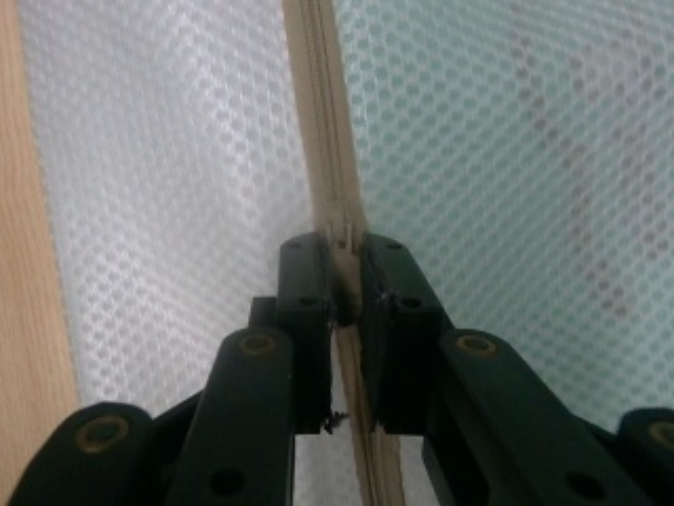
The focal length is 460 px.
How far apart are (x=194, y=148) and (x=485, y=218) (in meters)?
0.09

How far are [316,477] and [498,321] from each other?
2.51 inches

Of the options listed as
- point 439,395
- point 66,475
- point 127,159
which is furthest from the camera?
point 127,159

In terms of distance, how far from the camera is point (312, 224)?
4.45 inches

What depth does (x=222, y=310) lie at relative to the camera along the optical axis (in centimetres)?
13.0

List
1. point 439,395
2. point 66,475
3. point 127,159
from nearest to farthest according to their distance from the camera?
point 66,475 → point 439,395 → point 127,159

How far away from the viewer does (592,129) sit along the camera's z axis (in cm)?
13.2

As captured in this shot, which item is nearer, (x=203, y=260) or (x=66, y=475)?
(x=66, y=475)

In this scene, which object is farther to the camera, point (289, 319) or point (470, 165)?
point (470, 165)

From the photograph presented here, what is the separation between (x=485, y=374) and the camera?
0.215ft

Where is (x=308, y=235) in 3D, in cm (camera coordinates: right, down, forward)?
(-0.7, -0.4, 10.5)

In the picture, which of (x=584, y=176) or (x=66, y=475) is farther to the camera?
(x=584, y=176)

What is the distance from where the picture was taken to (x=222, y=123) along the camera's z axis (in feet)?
0.42

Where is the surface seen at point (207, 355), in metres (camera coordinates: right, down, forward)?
(-0.038, 0.030, 0.129)

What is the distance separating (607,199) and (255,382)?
0.381ft

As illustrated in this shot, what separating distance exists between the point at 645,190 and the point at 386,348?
0.10 metres

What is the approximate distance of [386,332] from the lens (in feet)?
0.25

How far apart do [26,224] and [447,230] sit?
0.13 m

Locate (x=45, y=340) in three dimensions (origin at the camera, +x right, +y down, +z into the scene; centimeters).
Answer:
(-9.6, 2.9, 14.2)

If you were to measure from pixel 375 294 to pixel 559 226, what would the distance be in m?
0.08

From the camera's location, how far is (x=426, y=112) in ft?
0.42

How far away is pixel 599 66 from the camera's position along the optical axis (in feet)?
0.42

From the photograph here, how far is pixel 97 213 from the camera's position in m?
0.13
